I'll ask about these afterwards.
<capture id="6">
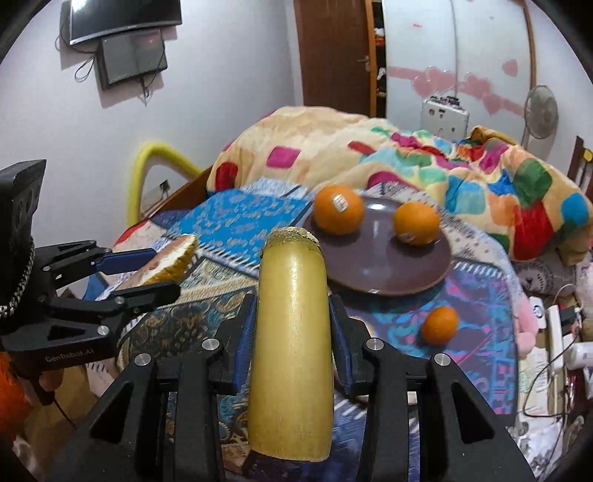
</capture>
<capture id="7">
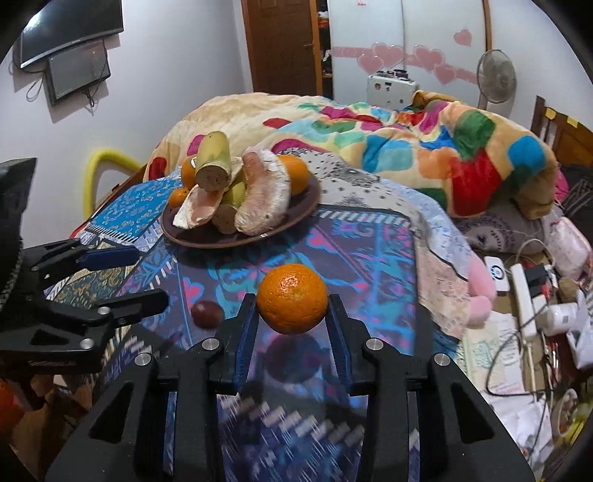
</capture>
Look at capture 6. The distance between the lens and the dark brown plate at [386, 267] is 9.6 in.
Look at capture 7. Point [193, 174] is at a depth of 9.8 in.
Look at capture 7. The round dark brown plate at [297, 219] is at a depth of 8.2 in.
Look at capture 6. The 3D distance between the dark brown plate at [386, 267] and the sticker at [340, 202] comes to 3.6 in.
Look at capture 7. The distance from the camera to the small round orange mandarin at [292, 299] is 4.1 in.
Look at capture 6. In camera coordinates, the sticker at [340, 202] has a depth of 10.1 in.
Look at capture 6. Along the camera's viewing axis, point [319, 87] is 85.9 in out.
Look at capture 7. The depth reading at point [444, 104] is 20.0 in.
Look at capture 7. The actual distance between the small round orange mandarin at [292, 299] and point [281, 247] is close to 4.5 in.
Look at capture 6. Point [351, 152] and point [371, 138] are 7.7 in apart.
